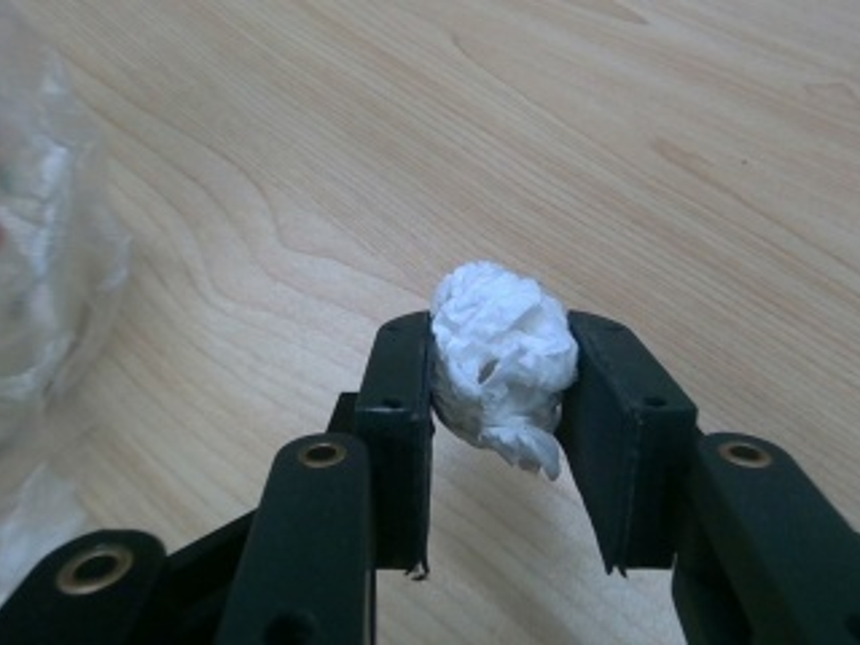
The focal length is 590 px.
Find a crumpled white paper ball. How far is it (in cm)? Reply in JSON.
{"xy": [501, 356], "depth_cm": 8.7}
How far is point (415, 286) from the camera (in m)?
0.182
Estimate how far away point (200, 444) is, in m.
0.162
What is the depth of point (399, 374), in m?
0.082
